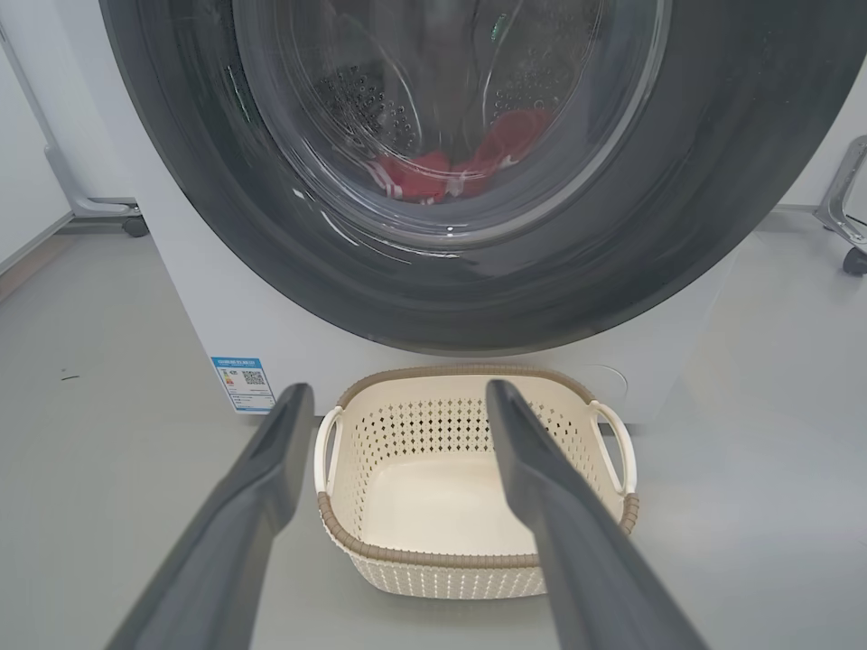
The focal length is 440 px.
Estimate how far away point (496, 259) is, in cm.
39.3
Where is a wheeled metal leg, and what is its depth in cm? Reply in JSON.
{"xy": [860, 258], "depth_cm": 81.1}
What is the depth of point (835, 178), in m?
0.89
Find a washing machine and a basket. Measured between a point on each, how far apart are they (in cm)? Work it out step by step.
Washing machine: at (459, 181), depth: about 41.4 cm
Basket: at (423, 524), depth: about 49.0 cm
Difference in the image plane: about 35.6 cm
Depth difference = 49.0 - 41.4 = 7.6 cm
Distance = sqrt(difference in the image plane^2 + depth difference^2) = sqrt(35.6^2 + 7.6^2) = 36.4 cm
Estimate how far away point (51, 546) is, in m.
0.47
